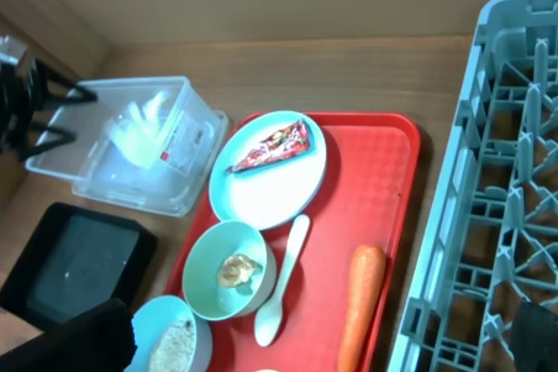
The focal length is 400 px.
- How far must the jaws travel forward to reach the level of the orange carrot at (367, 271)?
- 25.8 centimetres
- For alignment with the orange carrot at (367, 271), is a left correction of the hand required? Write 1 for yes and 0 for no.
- 0
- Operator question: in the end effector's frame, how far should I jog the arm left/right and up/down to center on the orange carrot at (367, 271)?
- right by 4.5 centimetres, then down by 18.8 centimetres
